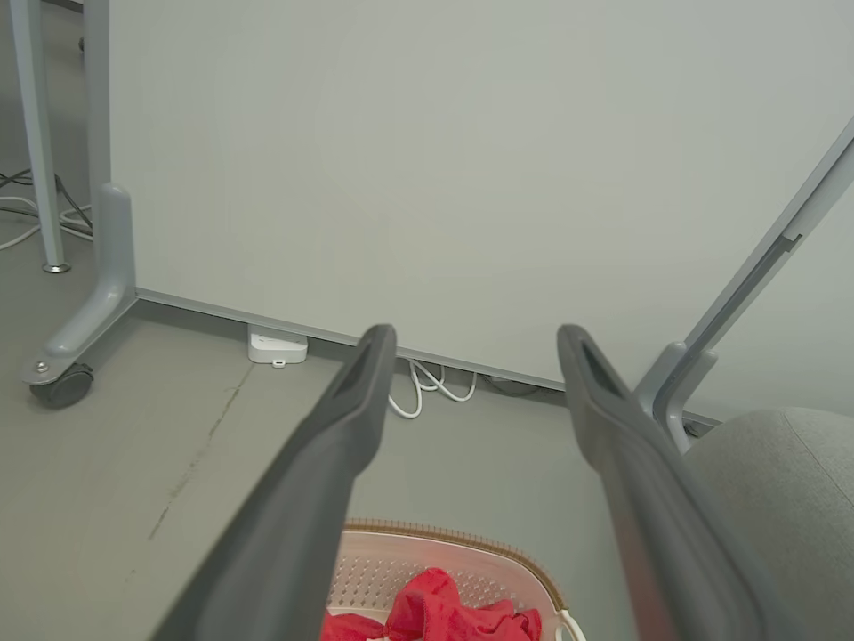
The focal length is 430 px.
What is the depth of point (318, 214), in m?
0.64
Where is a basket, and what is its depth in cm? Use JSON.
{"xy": [390, 550], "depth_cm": 45.0}
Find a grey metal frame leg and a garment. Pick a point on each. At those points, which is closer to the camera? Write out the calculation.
Grey metal frame leg: pixel (110, 301), depth ≈ 63.5 cm
Garment: pixel (431, 617), depth ≈ 35.8 cm
Compare the depths: 35.8 < 63.5
Closer to the camera: garment
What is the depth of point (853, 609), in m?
0.39
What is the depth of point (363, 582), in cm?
46.6
